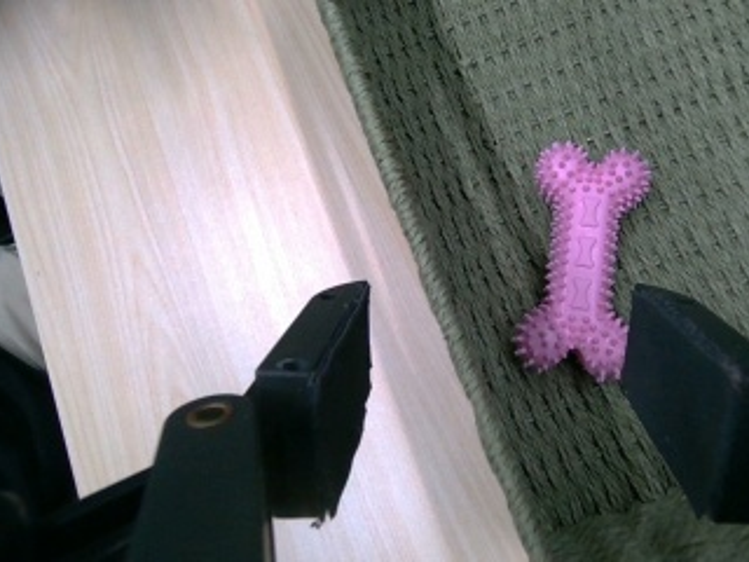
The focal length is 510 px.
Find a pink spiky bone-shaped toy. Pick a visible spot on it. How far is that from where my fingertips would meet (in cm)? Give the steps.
Where the fingertips would meet: at (488, 310), depth ≈ 11.2 cm
Pink spiky bone-shaped toy: at (583, 263), depth ≈ 24.5 cm
Forward = object depth - fingertip depth = 24.5 - 11.2 = 13.3 cm
Right of the fingertips ≈ 5.6 cm
Down from the fingertips ≈ -1.5 cm
Total distance = √(forward² + right² + down²) = √(13.3² + 5.6² + (-1.5)²) = 14.5 cm
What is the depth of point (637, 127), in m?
0.286
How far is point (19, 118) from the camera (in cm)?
33.0
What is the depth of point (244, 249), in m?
0.299
